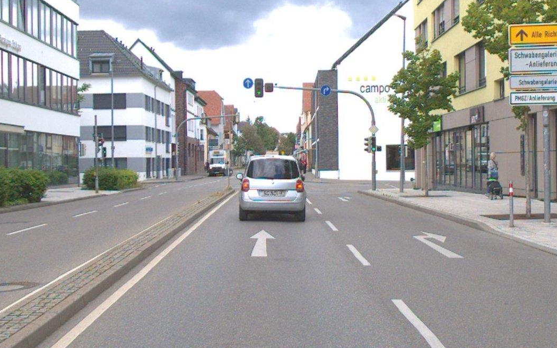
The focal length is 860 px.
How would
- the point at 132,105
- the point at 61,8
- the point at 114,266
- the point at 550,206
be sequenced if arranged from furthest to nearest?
1. the point at 132,105
2. the point at 61,8
3. the point at 550,206
4. the point at 114,266

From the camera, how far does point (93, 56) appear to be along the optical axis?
79.6 meters

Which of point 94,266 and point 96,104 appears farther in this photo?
point 96,104

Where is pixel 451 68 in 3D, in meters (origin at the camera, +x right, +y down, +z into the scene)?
(8.59, -5.01, 42.26)

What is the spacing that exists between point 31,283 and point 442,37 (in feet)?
125

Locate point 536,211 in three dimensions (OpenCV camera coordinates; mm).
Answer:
(7498, 1033, 24774)

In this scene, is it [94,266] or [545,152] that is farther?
[545,152]

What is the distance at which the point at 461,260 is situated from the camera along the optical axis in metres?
13.7

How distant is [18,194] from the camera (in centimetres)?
3255

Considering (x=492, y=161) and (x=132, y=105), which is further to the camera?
(x=132, y=105)

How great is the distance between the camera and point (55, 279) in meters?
11.0

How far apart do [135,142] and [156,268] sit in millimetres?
66339

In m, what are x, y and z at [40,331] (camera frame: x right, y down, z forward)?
(-1.96, 1.24, 7.13)

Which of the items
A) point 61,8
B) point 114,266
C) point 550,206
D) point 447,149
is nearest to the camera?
point 114,266

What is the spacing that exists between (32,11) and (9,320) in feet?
143

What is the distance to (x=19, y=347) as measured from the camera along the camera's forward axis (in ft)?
21.4

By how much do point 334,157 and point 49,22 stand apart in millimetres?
33225

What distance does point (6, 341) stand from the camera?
663 cm

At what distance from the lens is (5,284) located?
10912 millimetres

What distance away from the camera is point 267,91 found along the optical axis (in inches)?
1917

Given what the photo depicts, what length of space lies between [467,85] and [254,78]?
14.1 m

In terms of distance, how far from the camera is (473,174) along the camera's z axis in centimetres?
3815

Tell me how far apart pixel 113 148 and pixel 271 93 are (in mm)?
32230
